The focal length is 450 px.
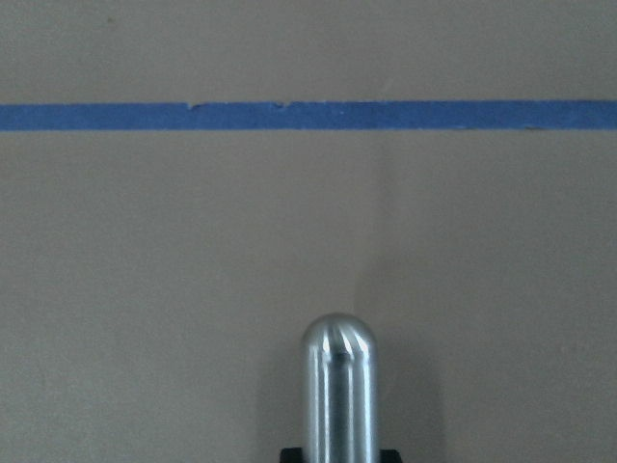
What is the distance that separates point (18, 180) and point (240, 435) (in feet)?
0.423

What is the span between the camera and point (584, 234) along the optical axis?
0.156 metres

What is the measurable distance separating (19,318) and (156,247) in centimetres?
6.4

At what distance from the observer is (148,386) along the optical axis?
17.5 centimetres

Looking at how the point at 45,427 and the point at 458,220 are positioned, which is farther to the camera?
the point at 45,427

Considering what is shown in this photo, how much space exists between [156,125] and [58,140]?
0.038m

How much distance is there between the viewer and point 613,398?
161 millimetres

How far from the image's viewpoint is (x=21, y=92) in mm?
165

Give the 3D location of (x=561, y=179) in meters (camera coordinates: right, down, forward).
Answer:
(0.087, -0.019, 0.154)

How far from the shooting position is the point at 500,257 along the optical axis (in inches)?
6.25

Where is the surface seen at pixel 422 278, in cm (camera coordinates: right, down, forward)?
(4.1, 1.6, 16.2)

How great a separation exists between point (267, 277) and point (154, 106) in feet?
0.243

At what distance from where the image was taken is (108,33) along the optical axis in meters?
0.160

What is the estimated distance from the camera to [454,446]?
0.168m

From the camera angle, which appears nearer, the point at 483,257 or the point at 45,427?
the point at 483,257

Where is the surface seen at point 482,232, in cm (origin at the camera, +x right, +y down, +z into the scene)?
(6.1, 0.0, 15.8)

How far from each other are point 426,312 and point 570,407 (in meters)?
0.063

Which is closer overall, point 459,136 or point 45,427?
point 459,136

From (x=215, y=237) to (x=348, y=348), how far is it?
0.205 feet

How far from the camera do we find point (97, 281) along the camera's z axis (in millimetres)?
171

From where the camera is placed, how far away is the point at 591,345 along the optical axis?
16.0 cm
